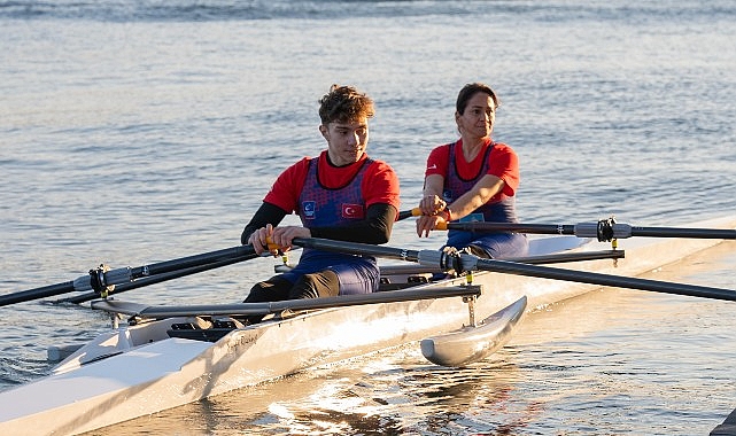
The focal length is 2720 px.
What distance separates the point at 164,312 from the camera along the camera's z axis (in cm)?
1446

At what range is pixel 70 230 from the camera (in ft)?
80.2

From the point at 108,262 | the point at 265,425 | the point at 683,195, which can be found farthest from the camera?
the point at 683,195

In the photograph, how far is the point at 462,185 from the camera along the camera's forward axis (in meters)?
18.2

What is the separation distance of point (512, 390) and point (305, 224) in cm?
167

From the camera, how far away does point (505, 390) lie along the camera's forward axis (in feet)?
49.9

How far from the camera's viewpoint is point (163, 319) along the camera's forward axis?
15281mm

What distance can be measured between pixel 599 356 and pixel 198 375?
3.47m

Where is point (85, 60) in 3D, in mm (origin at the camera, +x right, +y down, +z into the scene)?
(-5429, -3035, 52250)

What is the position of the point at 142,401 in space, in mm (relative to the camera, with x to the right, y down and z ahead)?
(-1115, 907, 13469)

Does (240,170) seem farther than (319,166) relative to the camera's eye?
Yes

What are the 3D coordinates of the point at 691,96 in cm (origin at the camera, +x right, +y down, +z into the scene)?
(489, -183, 4103)

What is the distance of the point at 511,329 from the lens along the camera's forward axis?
52.3ft

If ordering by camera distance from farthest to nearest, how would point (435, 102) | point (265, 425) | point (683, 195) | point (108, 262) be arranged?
point (435, 102) → point (683, 195) → point (108, 262) → point (265, 425)

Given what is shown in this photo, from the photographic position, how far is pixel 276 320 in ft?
49.0

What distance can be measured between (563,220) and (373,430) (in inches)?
466

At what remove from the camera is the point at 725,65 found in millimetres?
49000

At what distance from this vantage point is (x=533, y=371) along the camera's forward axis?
16.0 metres

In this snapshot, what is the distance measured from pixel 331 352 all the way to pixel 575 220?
32.5 feet

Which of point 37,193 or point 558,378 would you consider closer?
point 558,378

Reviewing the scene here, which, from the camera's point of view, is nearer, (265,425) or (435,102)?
(265,425)

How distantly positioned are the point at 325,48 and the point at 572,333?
130 feet

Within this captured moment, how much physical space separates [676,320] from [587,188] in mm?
10005
